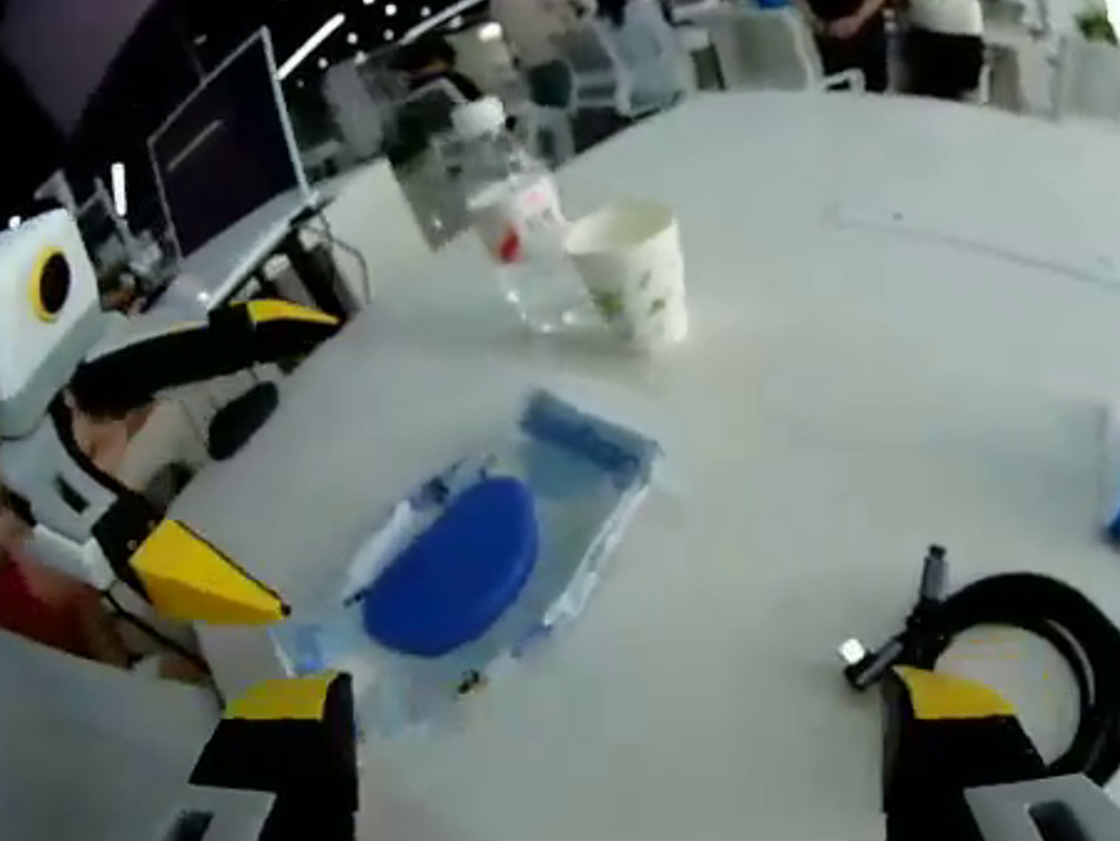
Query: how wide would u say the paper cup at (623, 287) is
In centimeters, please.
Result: 5.7 cm.
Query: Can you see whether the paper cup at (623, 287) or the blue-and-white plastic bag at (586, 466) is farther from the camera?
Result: The paper cup.
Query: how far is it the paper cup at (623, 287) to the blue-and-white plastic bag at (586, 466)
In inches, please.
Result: 4.3 in.
